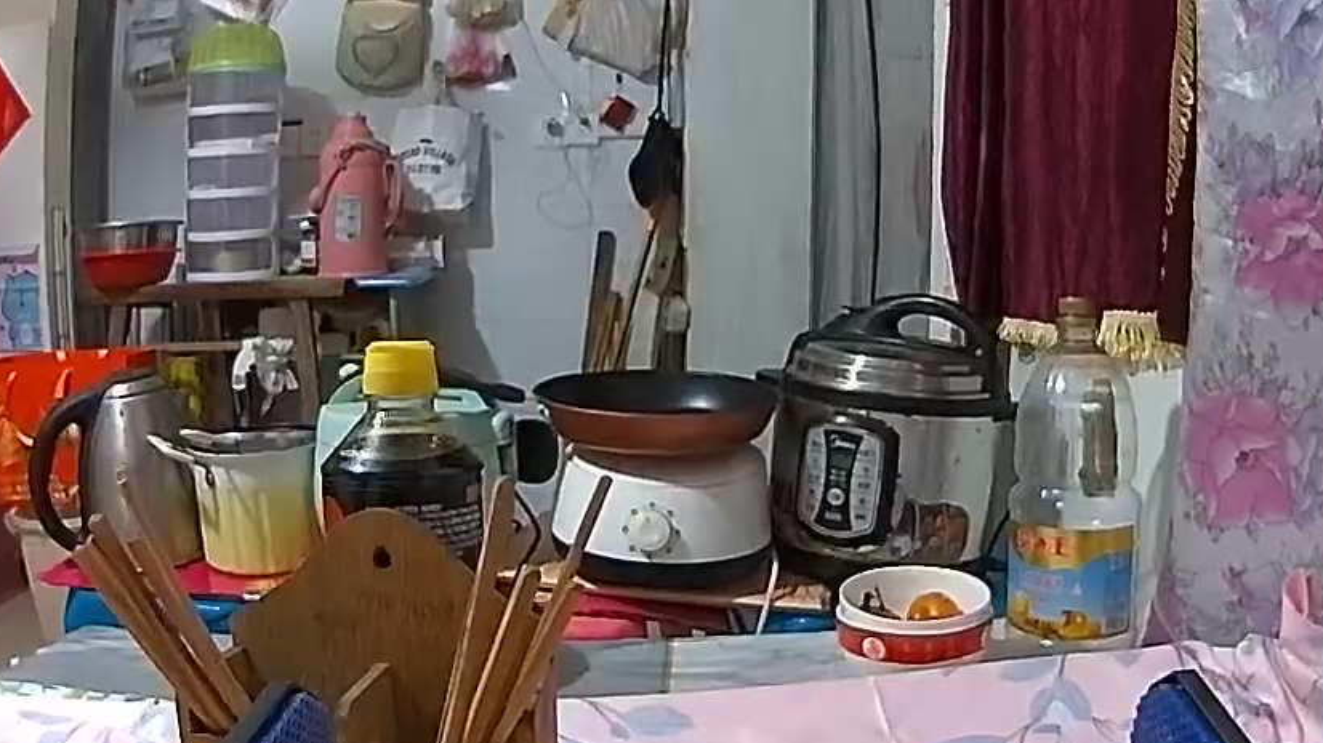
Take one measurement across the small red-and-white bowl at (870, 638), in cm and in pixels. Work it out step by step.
Physical size ≈ 11.5 cm
Opposite edges: (836, 615), (992, 615)
Apparent size = 992 - 836 = 156 px
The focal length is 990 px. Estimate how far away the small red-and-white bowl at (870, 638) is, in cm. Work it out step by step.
Distance = focal length * physical size / apparent size = 990 * 11.5 / 156 = 73.0 cm
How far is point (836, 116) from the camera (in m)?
2.291
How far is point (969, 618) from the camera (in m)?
0.692
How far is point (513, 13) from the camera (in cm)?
232.1
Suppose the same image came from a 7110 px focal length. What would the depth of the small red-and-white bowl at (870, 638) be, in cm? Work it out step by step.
Distance = focal length * physical size / apparent size = 7110 * 11.5 / 156 = 524.1 cm
